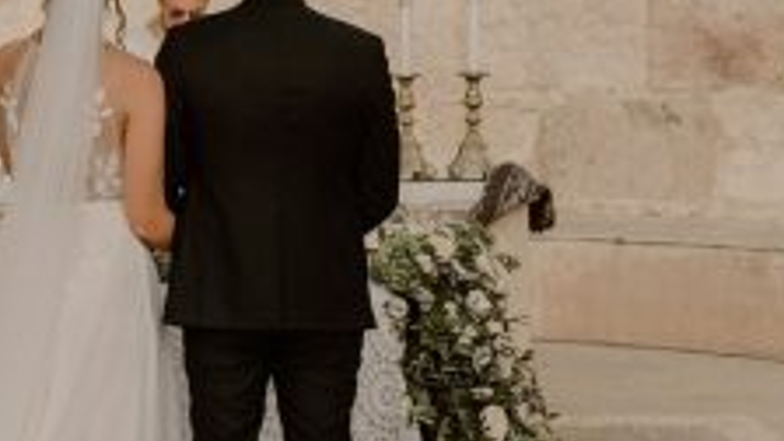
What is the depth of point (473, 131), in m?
7.277
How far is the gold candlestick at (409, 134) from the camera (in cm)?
748.0
